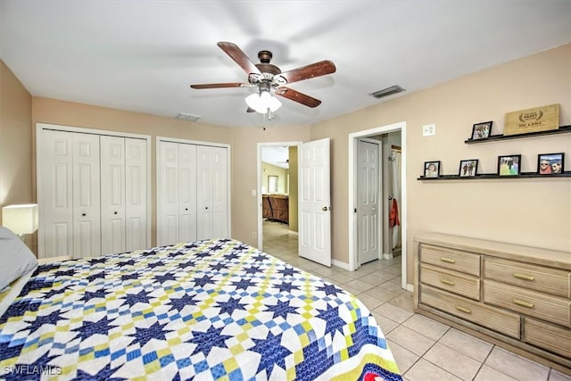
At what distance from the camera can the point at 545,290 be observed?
171cm

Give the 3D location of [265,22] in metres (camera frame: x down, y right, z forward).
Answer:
(-1.15, -0.14, 1.64)

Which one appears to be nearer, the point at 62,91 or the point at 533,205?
the point at 533,205

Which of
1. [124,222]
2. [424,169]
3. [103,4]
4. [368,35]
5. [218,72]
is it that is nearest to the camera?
[103,4]

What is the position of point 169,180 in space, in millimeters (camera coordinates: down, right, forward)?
(-160, -1886, 3908)

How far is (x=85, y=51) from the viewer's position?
78.4 inches

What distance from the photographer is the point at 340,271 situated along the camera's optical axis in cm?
368

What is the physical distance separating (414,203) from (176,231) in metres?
3.58

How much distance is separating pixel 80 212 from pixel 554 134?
16.9 feet

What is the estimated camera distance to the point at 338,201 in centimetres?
393

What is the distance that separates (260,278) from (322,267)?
8.11ft

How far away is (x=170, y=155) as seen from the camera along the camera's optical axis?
3.92 meters

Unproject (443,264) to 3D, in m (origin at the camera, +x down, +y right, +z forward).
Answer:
(0.69, 1.48, 2.24)

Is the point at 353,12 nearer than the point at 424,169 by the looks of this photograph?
Yes

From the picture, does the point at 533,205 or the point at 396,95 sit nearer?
the point at 533,205

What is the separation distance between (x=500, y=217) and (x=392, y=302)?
137 centimetres

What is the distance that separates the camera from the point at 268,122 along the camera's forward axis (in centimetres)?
426

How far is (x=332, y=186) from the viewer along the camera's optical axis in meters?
4.02

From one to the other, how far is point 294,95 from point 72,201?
3248 mm

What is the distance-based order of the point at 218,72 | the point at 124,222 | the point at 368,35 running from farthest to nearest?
the point at 124,222 → the point at 218,72 → the point at 368,35

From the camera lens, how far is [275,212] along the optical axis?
8852 millimetres

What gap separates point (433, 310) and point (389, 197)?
7.75 feet

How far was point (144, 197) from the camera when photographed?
3668 millimetres
